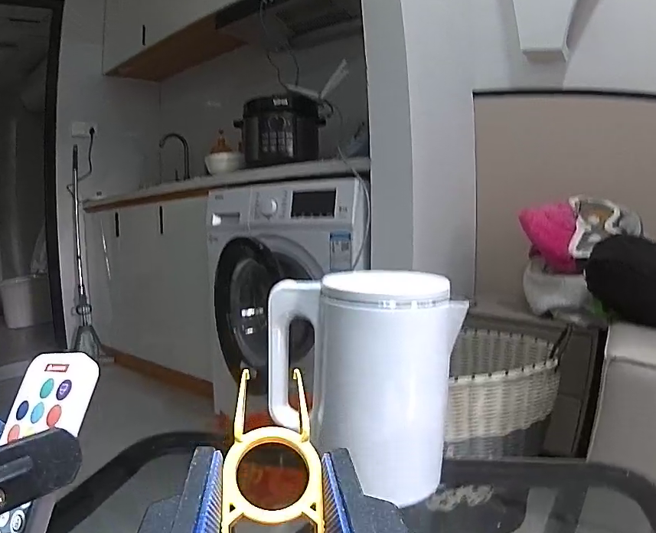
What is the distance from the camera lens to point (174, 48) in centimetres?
212.2

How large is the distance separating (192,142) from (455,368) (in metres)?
1.892

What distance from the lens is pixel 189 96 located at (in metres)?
2.435

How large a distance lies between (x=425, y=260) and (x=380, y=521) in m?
1.192

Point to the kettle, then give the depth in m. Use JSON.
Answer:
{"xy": [383, 384], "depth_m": 0.418}

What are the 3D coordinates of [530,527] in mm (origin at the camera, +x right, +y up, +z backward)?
(206, -240, -374)

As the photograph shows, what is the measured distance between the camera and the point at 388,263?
122.7cm

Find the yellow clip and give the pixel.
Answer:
(270,506)

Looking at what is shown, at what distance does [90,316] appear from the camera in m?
2.290

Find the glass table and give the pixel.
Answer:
(556,506)

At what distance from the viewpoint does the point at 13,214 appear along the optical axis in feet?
8.788

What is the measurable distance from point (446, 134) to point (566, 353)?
0.704 m

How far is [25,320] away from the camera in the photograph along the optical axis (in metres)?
2.923

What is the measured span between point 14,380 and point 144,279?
0.864m

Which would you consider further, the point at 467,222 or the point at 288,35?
the point at 288,35

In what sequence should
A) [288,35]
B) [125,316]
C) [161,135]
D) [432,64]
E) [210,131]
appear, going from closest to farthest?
[432,64] < [288,35] < [125,316] < [210,131] < [161,135]

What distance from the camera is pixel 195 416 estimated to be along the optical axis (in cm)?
162.7

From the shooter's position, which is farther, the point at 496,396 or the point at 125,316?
the point at 125,316

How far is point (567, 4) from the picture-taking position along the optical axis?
50.27 inches

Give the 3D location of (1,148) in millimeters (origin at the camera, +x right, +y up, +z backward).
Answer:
(-2094, 887, -2491)
